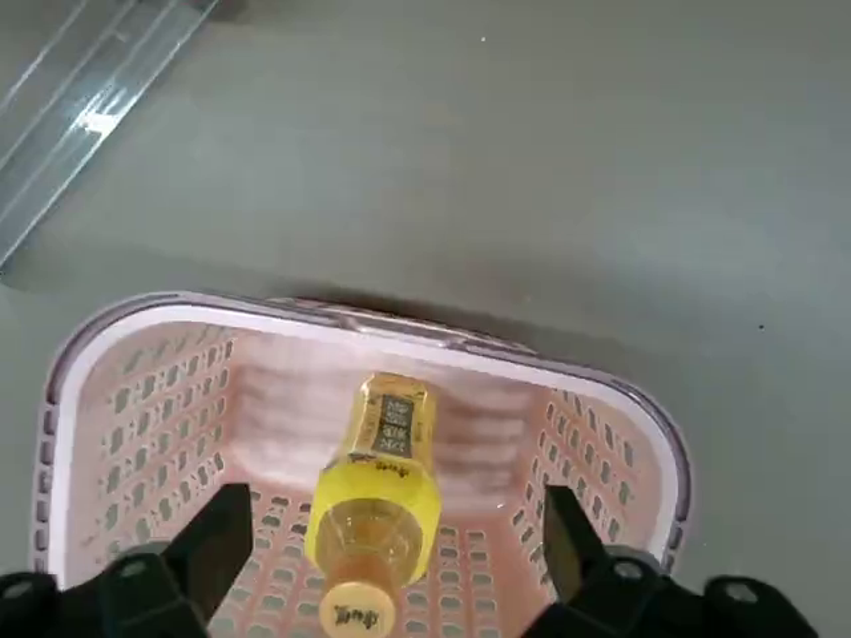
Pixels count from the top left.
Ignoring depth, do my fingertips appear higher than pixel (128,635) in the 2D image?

Yes.

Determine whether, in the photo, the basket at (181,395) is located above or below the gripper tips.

Above.

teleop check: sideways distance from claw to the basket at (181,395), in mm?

148 millimetres to the left.

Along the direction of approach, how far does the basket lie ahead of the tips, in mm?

161 millimetres.

